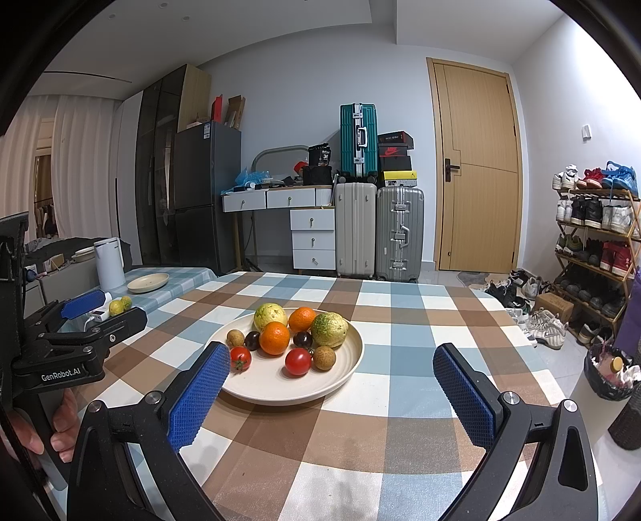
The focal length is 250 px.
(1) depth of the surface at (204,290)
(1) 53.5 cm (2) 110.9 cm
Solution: (1) 53.5 cm
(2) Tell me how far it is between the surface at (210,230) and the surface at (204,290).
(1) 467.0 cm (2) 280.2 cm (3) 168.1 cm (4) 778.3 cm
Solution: (3) 168.1 cm
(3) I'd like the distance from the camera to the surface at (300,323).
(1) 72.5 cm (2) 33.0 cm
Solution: (2) 33.0 cm
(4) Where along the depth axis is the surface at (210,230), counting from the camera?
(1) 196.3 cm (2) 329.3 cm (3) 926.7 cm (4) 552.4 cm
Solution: (1) 196.3 cm
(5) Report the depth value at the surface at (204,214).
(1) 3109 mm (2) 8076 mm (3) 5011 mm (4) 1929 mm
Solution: (4) 1929 mm
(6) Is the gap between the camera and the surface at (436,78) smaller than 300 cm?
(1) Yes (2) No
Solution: (1) Yes
